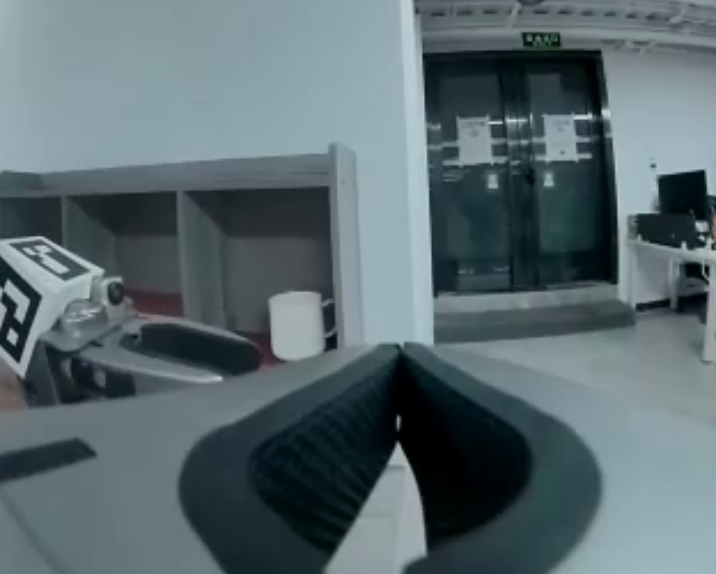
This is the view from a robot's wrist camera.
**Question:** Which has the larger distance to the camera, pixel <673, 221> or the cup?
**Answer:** Pixel <673, 221>.

